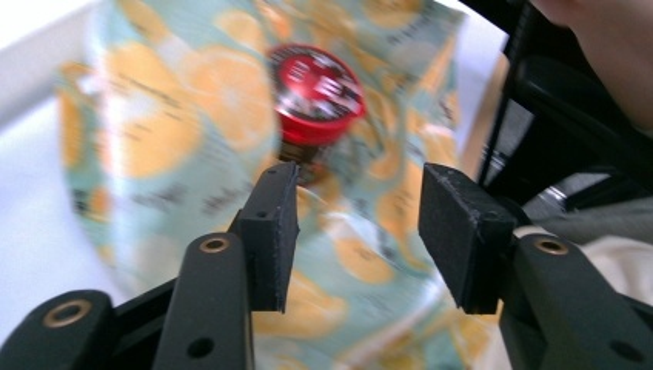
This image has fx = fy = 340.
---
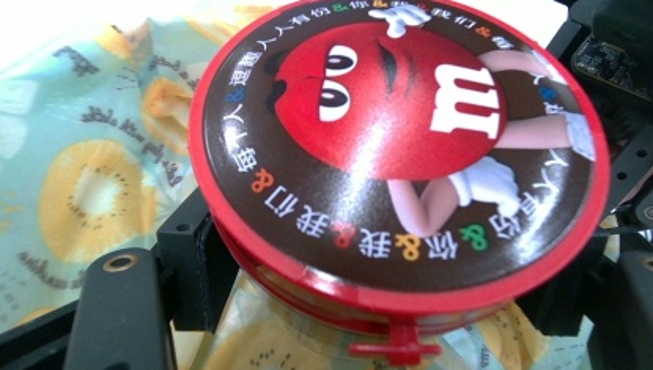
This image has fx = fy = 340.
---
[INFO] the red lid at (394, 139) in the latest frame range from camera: 6 centimeters
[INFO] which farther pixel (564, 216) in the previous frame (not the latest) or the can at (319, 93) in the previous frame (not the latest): pixel (564, 216) in the previous frame (not the latest)
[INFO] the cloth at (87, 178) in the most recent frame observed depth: 13 centimeters
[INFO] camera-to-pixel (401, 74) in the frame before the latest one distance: 27 centimeters
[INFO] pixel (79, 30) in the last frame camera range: 12 centimeters
